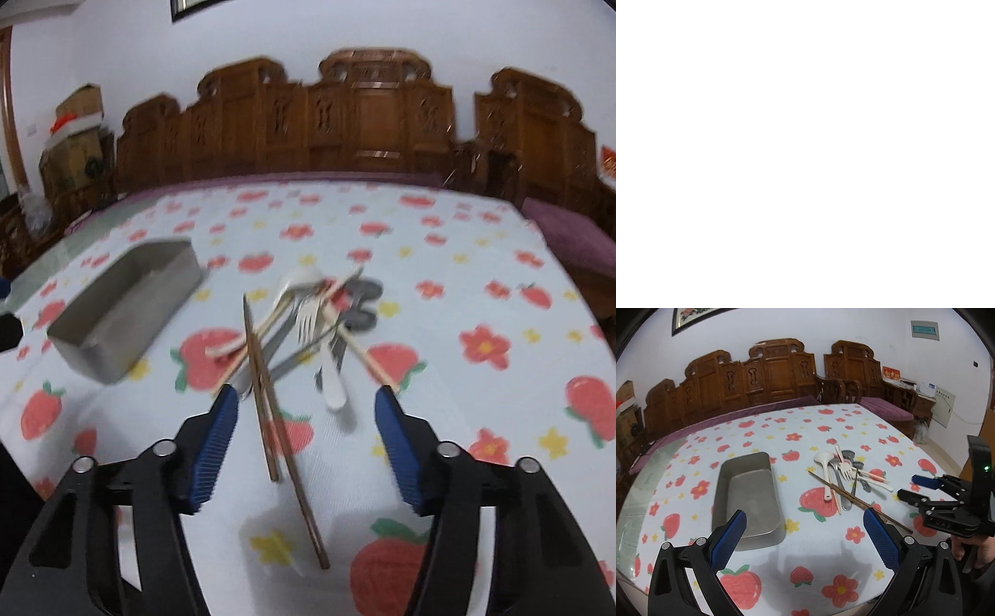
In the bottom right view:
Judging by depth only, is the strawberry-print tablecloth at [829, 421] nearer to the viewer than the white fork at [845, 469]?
No.

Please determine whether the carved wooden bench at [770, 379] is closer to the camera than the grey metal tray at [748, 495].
No.

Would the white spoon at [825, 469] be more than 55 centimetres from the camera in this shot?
No.

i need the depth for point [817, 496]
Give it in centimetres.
I'd say 30.1 centimetres.

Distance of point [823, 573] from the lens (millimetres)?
About 183 millimetres from the camera.

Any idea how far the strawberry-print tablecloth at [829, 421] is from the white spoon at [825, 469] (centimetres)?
Around 30.6 centimetres, point to point.

